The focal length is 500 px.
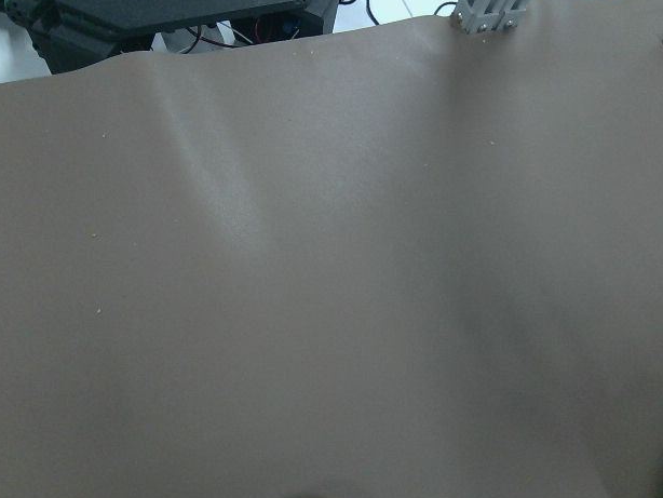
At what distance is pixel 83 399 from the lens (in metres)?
0.315

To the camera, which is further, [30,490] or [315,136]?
[315,136]

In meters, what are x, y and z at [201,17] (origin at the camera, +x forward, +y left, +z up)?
(0.430, 0.111, 0.197)

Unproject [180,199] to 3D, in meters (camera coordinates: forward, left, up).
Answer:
(0.382, 0.114, 0.038)

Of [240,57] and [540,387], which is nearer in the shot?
[540,387]

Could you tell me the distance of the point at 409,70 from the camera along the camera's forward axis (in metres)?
0.478

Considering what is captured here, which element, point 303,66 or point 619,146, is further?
point 619,146

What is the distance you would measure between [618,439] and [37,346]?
16.10 inches

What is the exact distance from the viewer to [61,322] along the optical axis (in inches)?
13.03

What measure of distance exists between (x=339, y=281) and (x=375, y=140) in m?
0.136

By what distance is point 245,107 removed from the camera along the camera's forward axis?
0.427m

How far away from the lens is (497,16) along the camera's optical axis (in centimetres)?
49.7

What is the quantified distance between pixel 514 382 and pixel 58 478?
0.307m

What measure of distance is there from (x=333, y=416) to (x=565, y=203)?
0.918 feet

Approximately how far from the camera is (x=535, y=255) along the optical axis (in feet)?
1.371

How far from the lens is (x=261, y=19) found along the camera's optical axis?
0.508 m

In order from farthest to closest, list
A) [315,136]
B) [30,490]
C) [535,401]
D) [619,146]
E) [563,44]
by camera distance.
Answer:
[563,44] > [619,146] > [315,136] > [535,401] > [30,490]

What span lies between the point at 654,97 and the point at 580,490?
410 mm

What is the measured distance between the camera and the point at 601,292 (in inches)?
16.32

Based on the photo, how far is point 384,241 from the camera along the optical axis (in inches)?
15.69

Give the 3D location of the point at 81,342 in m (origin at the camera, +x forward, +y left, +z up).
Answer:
(0.328, 0.163, -0.061)

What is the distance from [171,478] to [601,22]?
24.32 inches

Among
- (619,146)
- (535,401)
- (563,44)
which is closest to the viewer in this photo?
(535,401)
